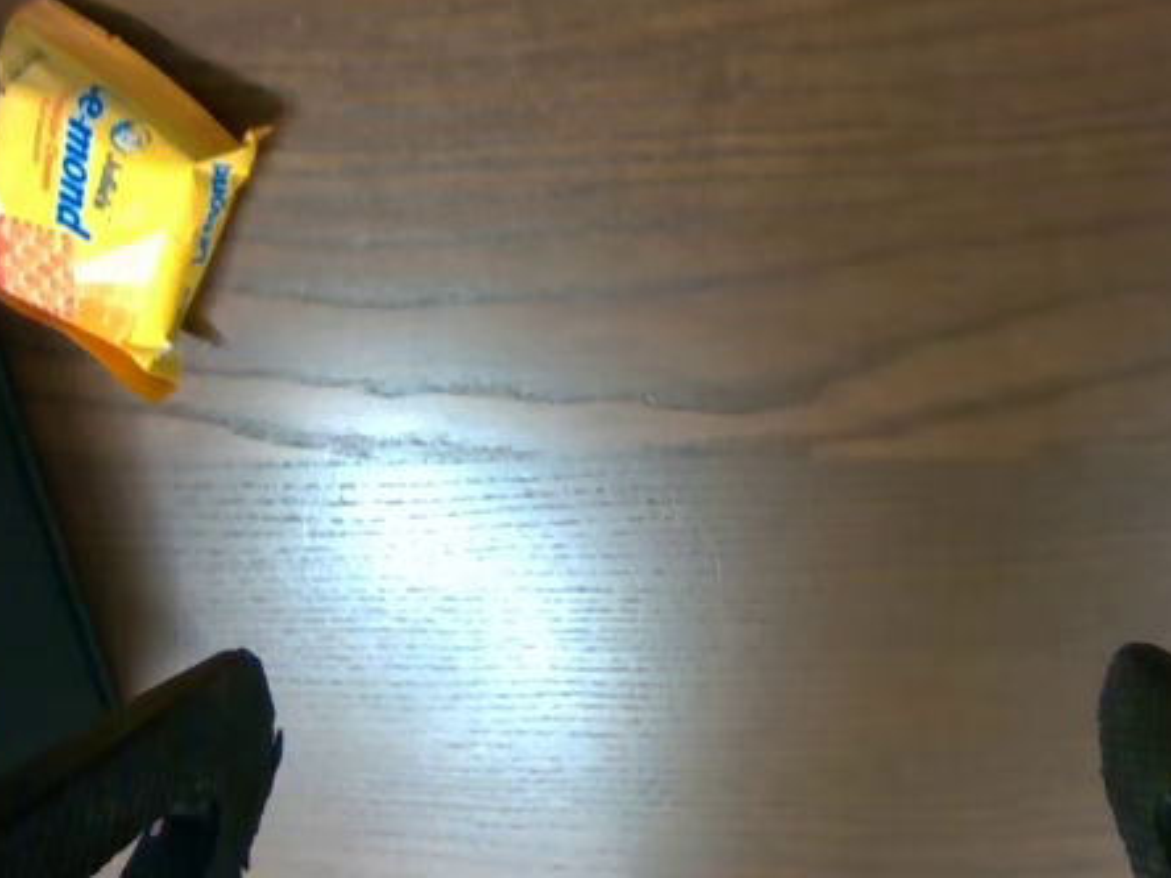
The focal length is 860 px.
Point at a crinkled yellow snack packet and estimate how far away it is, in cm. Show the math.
Pixel: (114, 170)
Edge pixels: (49, 325), (142, 58)
Span in the image = √((142 − 49)² + (325 − 58)²) = 283 px
True span ≈ 7.1 cm
Distance = focal length × true span / span in the image = 860 × 7.1 / 283 = 21.6 cm
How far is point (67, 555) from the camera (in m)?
0.265
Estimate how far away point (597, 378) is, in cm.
23.9
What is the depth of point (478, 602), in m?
0.269
